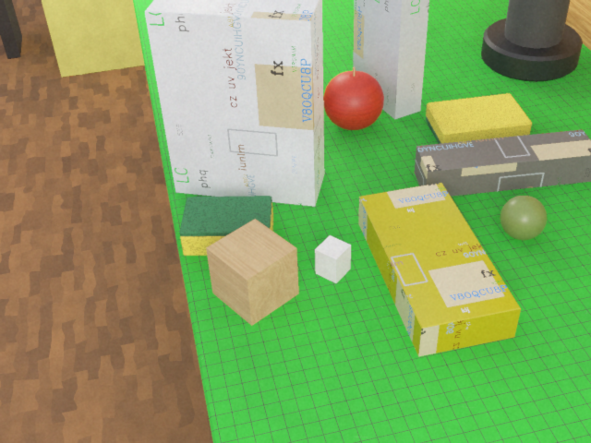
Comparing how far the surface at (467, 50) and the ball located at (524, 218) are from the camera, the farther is the surface at (467, 50).
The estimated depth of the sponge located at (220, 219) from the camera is 72.2 centimeters.
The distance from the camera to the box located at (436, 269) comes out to 65.1 centimeters.
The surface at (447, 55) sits 101.8 centimeters from the camera.
